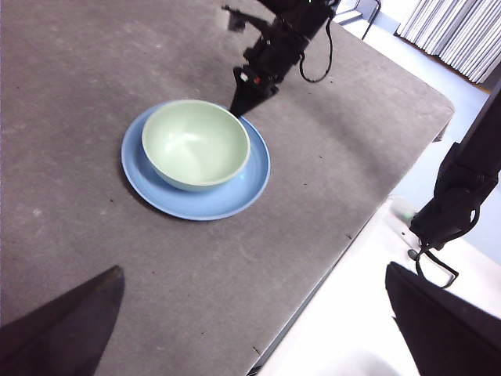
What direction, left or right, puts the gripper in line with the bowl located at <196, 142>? The answer is left.
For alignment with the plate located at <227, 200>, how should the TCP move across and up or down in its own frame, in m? It's 0.04m left and 0.12m down in the gripper's frame.
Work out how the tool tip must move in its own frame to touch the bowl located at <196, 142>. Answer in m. Measured from the fingertips in the gripper's own frame, the bowl located at <196, 142> lies 0.09m left, 0.05m down and 0.41m forward.
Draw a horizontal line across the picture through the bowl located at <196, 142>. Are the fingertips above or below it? In the picture, the fingertips are below the bowl located at <196, 142>.
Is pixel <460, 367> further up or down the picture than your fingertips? In the picture, pixel <460, 367> appears further down.
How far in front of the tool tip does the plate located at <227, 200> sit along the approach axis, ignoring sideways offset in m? About 0.35m, forward only.
